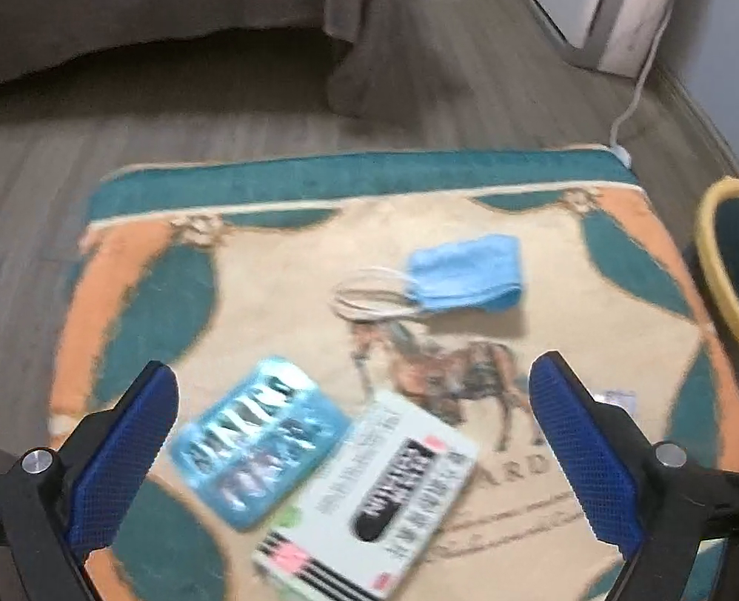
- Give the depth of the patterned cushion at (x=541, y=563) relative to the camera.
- about 233 mm
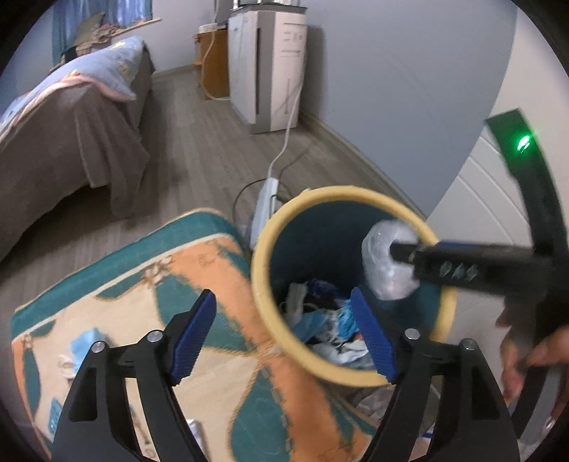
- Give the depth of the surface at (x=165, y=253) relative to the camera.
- about 249 mm
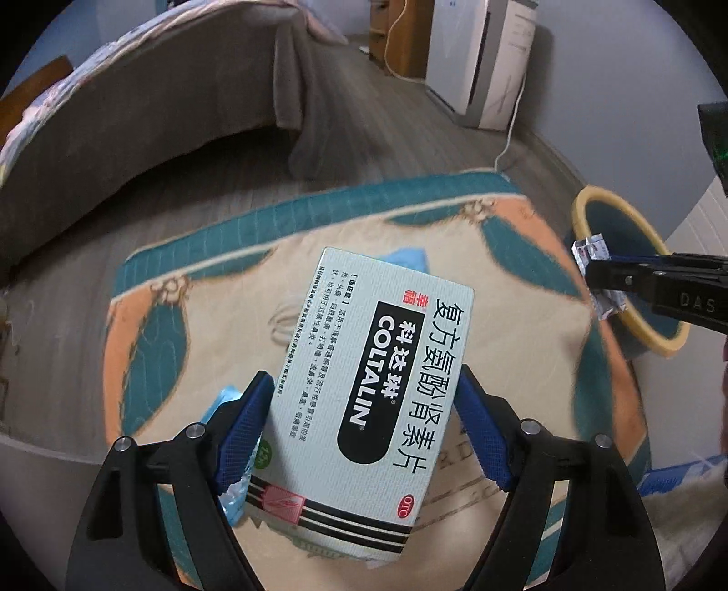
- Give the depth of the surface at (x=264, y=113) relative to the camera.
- about 503 mm
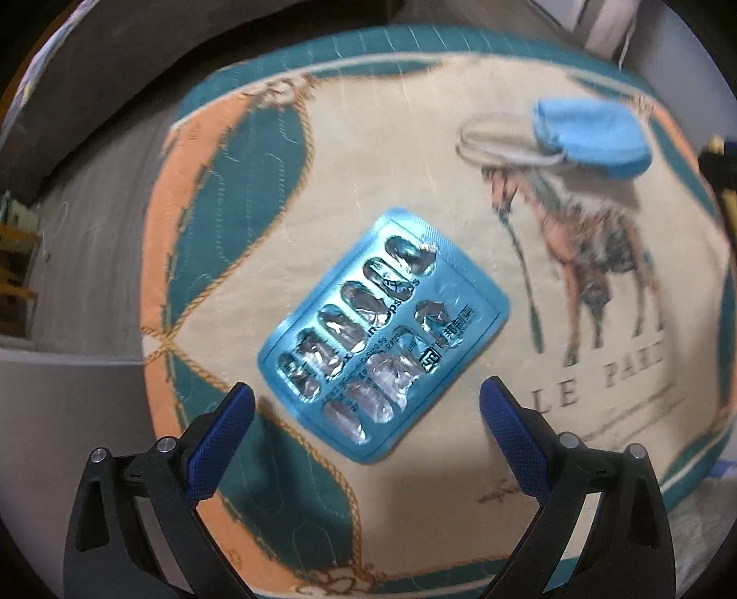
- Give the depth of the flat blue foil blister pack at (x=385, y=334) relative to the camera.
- about 109 mm
